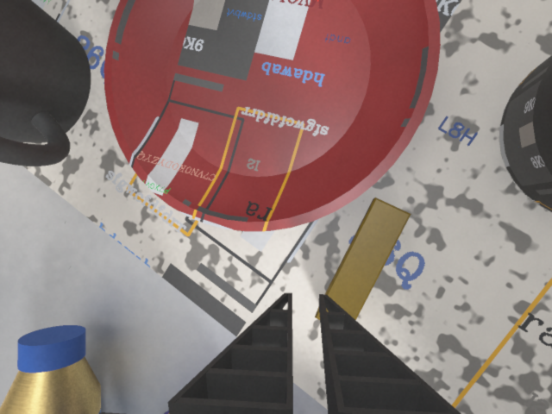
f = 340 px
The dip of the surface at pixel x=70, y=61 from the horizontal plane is 83°.
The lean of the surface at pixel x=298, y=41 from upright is 90°.
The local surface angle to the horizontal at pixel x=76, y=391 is 79°.
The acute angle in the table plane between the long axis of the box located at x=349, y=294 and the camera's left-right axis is 64°.
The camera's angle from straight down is 13°.
